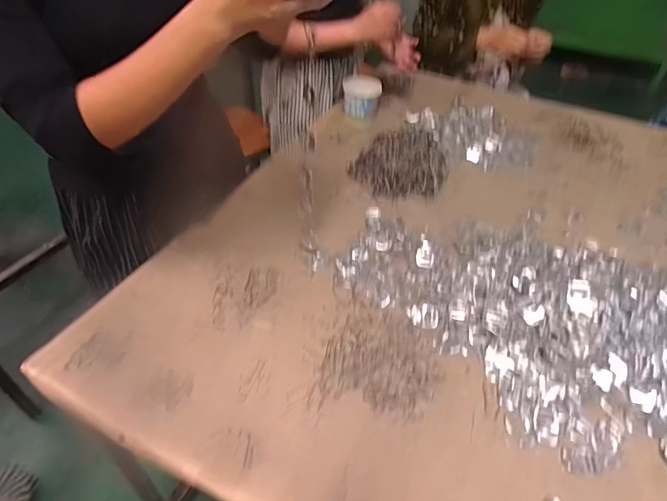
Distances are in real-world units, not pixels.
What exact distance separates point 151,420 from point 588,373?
0.56 metres

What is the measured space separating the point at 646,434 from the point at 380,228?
47.0cm

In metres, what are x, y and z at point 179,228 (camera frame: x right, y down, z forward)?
(-0.259, -0.036, 0.734)

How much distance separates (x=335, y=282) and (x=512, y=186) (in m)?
0.48

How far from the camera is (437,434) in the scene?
1.735ft

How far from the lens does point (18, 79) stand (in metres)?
0.47

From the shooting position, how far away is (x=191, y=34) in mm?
439

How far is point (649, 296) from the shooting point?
67.1cm

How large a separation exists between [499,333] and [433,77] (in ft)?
3.19

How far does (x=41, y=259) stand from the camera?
138.2cm

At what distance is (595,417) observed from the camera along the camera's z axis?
0.54m

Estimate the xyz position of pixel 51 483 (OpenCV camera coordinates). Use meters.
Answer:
(-0.728, 0.602, 1.129)

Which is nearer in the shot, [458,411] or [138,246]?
[458,411]

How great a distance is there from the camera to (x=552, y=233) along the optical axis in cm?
82.6

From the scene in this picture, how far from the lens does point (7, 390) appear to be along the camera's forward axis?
1.30 m

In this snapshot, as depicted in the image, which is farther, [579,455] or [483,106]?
[483,106]

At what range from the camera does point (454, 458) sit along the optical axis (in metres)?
0.51

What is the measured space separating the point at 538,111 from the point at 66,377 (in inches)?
47.28

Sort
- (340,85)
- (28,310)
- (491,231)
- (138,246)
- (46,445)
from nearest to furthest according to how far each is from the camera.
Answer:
(138,246)
(491,231)
(340,85)
(46,445)
(28,310)

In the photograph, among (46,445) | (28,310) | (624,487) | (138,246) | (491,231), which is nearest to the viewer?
(624,487)

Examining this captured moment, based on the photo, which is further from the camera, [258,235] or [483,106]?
[483,106]

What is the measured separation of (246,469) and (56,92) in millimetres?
462

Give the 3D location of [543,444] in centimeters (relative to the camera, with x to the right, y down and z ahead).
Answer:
(25.0, 23.0, 51.9)
